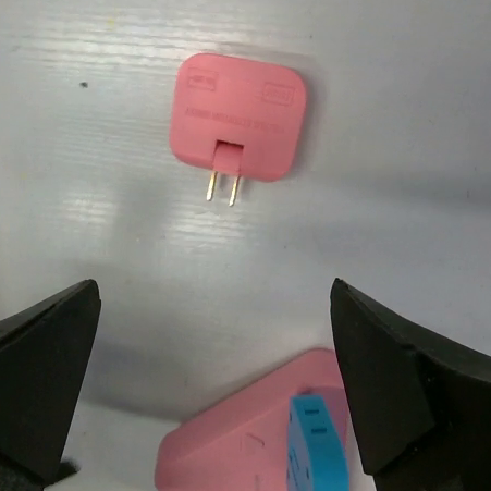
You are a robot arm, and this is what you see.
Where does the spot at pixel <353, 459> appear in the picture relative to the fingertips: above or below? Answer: below
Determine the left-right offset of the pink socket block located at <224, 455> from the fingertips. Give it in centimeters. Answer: right 0.4 centimeters
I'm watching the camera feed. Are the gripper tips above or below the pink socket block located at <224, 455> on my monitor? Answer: above
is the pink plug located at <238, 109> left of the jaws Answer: no
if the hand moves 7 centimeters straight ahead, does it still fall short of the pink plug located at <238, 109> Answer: yes
